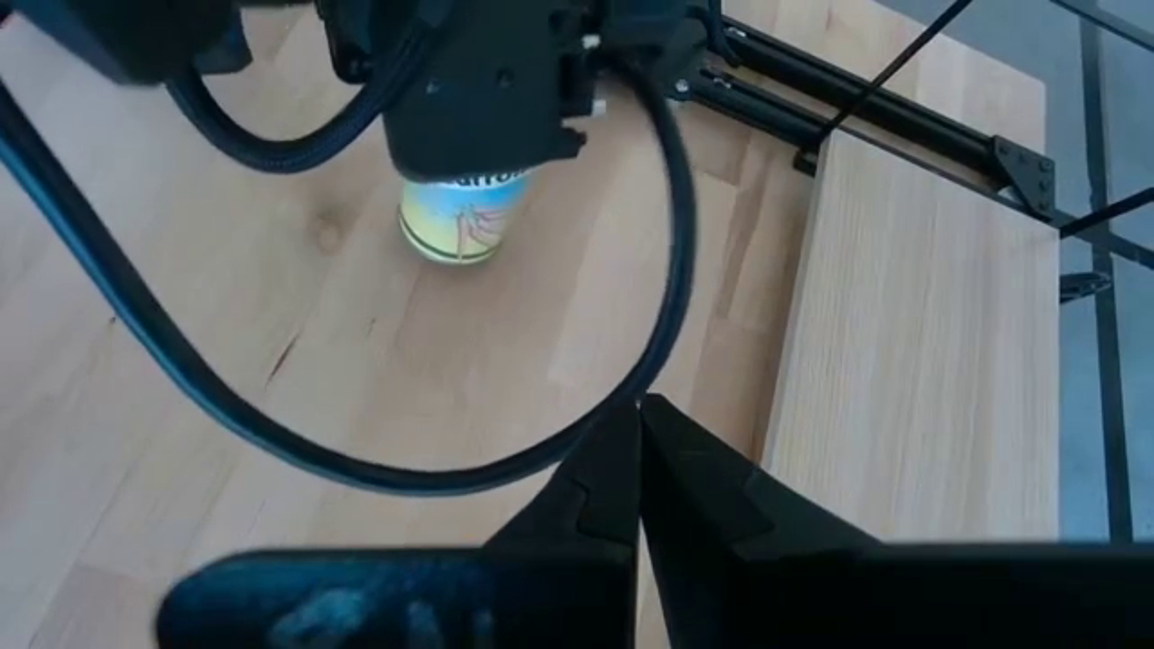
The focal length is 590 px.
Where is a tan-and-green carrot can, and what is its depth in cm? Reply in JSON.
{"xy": [455, 215], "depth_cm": 31.4}
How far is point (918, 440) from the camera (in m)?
0.36
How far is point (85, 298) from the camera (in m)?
0.31
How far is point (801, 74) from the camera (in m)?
0.47
